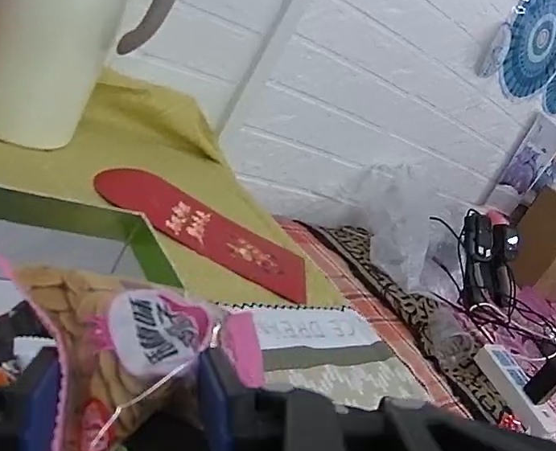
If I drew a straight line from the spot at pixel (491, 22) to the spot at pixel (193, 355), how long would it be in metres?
Roughly 1.075 m
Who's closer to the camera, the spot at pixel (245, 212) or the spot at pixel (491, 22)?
The spot at pixel (245, 212)
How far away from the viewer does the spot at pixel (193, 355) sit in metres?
Roughly 0.146 m
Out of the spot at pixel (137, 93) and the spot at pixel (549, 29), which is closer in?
The spot at pixel (137, 93)
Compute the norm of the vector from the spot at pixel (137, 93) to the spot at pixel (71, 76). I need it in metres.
Roughly 0.171 m
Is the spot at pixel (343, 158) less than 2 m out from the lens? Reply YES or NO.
YES
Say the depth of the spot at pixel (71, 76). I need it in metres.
Roughly 0.520 m
